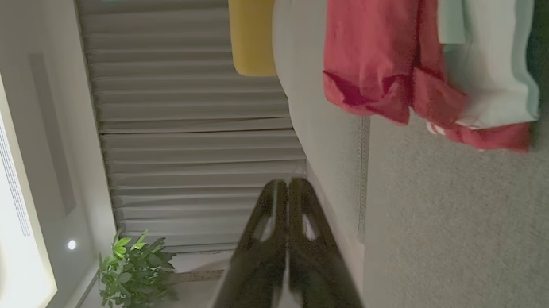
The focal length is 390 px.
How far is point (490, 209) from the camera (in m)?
0.182
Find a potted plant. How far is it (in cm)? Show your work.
Location: (137, 268)
Endpoints: (101, 284), (168, 279)
Apparent size = √((168 - 101)² + (284 - 279)²) = 67 px
True size ≈ 56.6 cm
Distance = focal length · true size / apparent size = 390 · 56.6 / 67 = 329.5 cm
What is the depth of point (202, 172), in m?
4.017
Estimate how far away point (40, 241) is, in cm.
318.2
